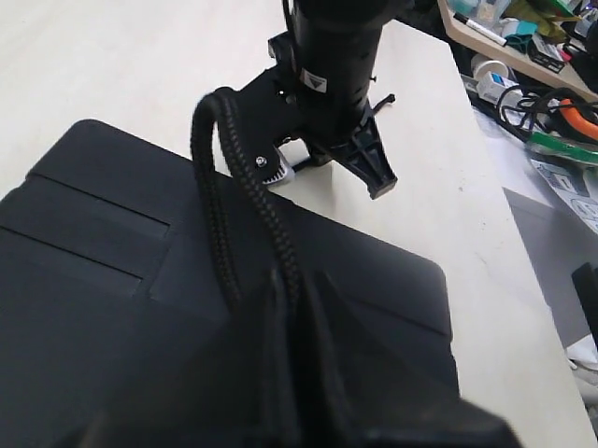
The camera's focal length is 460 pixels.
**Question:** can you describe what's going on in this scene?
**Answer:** a big black case with rounded corners and grooves sits on a pale tabletop, with dark gripper parts and a loop of black cord in front of it. off to the right, past the table's edge, there's a grey floor and other surfaces cluttered with cables and odds and ends.

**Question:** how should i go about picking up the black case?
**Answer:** it's wide with smooth, rounded corners, so get a firm hold on an edge or a handle if it has one, and keep clear of the cord loop.

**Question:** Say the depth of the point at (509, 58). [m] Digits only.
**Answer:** 1.152

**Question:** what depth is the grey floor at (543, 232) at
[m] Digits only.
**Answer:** 0.896

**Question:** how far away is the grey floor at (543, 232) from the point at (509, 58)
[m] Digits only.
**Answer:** 0.492

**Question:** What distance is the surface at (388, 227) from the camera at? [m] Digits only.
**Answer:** 0.439

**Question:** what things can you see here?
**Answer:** a black case, a loop of black cord, dark gripper parts, a pale table, a grey floor, and a clutter of cables and small items with something orange among them.

